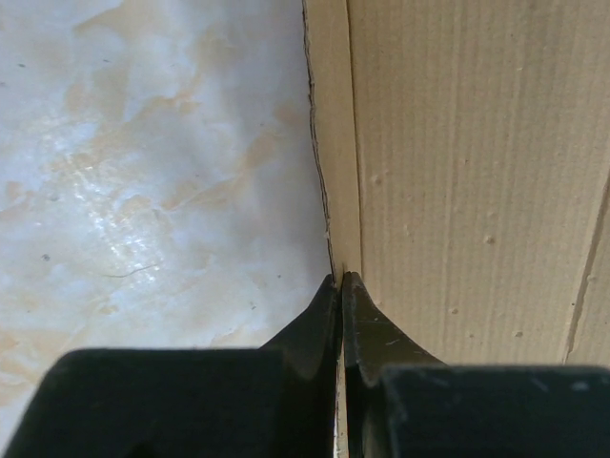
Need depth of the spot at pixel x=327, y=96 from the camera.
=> Approximately 14.4 cm
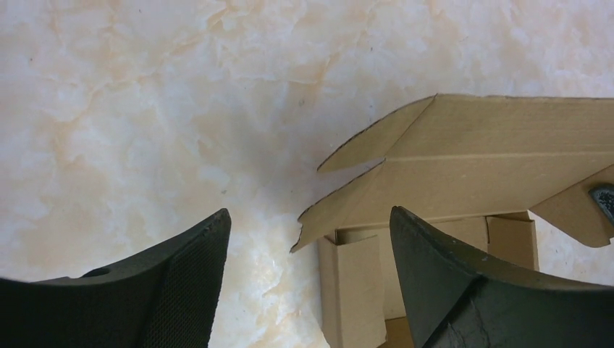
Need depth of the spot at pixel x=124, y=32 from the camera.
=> Approximately 24.2 cm
